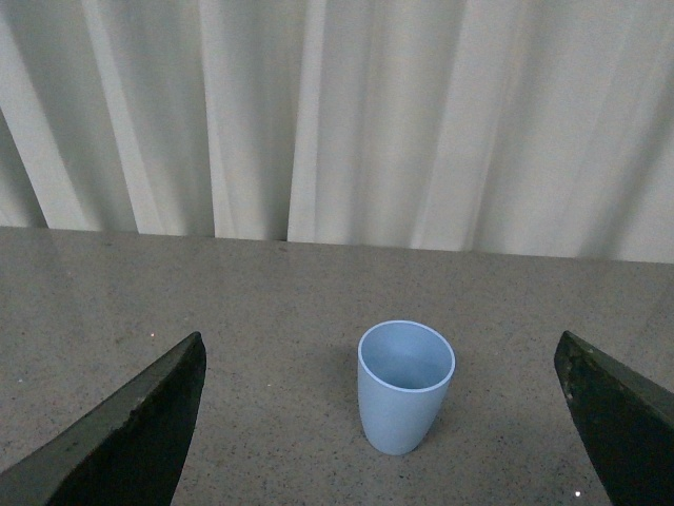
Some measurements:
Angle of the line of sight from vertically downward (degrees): 60
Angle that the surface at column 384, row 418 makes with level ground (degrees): 82
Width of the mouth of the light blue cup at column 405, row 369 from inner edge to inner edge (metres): 0.08
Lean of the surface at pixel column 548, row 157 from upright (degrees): 7
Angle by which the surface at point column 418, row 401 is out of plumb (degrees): 7
